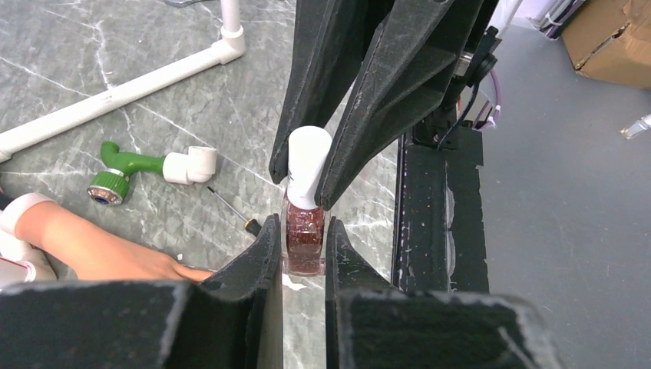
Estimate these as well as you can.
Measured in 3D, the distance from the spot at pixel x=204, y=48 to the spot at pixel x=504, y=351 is 60.5 centimetres.
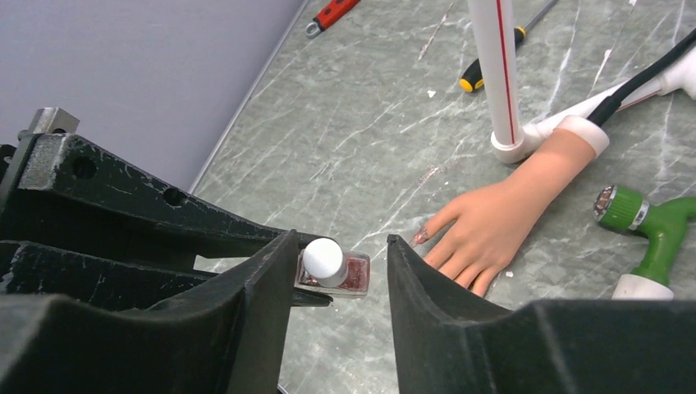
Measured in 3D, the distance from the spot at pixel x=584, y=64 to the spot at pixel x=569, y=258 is 23.2 centimetres.
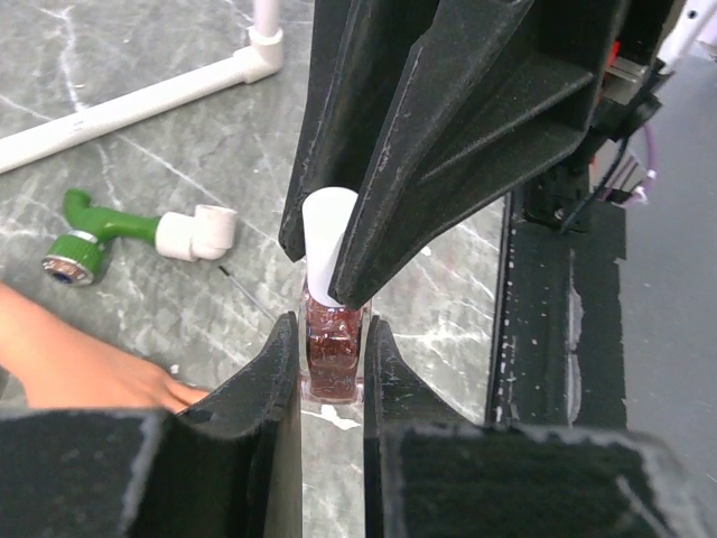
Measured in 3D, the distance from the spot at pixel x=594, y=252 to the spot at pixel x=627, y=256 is 3.9 centimetres.
